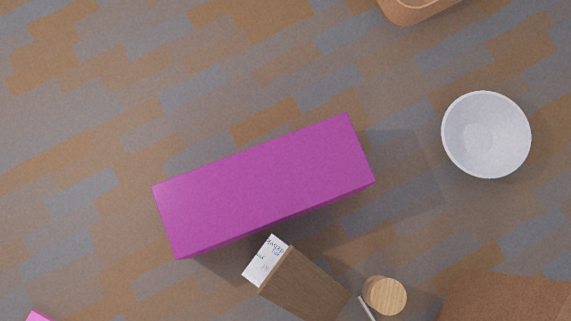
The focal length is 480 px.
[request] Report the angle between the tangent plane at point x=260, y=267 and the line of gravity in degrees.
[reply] 90 deg.
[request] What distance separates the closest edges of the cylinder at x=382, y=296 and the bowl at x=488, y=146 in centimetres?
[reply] 16 centimeters.
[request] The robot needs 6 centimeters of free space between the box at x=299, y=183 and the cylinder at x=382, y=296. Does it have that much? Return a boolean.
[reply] True
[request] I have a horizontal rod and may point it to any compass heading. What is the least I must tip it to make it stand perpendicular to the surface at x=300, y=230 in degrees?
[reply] 90 deg.
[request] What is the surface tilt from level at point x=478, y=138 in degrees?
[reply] 0 deg.
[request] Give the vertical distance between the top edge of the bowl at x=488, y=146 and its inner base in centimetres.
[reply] 3 centimeters.
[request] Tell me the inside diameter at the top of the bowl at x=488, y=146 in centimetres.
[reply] 11 centimeters.
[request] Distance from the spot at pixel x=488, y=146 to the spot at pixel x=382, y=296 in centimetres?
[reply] 26 centimeters.
